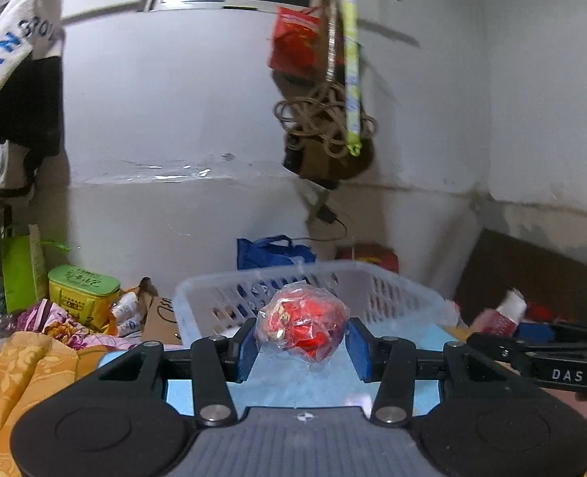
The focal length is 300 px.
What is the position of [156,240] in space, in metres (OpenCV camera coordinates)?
(-0.480, 0.002, 0.962)

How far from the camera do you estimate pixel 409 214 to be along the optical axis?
1.148 metres

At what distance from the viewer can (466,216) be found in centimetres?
120.7

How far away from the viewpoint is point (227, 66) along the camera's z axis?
0.889m

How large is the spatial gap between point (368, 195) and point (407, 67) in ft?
1.914

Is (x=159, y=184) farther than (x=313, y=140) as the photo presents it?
Yes

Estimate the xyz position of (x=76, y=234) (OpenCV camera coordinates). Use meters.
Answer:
(-0.799, -0.027, 0.885)

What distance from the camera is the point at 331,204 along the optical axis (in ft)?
3.461

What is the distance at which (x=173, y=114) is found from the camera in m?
0.890

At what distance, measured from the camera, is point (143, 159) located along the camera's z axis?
0.899 m

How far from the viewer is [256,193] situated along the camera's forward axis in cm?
100.9

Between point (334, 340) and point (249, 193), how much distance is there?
0.918 m

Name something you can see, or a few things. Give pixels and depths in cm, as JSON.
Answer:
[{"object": "slatted basket", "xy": [402, 293], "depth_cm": 36.9}, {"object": "yellow-green tub", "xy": [83, 297], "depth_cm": 78.2}]

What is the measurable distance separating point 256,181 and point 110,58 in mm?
746

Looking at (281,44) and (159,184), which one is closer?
(281,44)

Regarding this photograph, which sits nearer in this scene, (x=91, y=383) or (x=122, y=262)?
(x=91, y=383)

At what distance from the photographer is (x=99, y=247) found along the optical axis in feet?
3.008

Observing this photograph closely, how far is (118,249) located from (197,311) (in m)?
0.794
